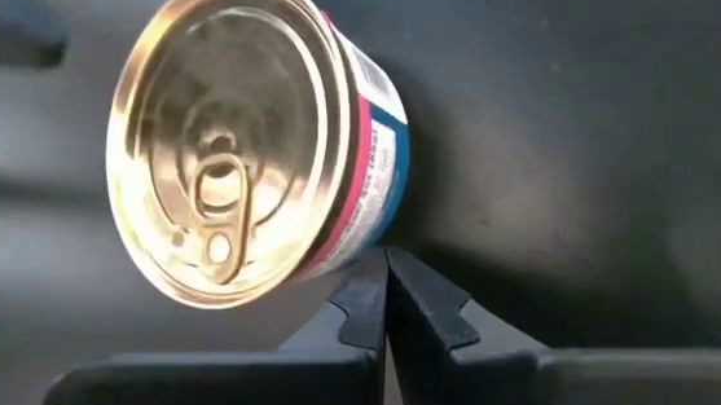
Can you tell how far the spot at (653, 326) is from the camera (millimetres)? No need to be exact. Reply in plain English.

The distance from the camera to the spot at (653, 326) is 96 mm.

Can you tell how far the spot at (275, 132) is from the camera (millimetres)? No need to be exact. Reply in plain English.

The distance from the camera to the spot at (275, 132) is 90 mm.

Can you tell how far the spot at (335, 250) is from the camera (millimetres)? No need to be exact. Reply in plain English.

The distance from the camera to the spot at (335, 250) is 97 mm.

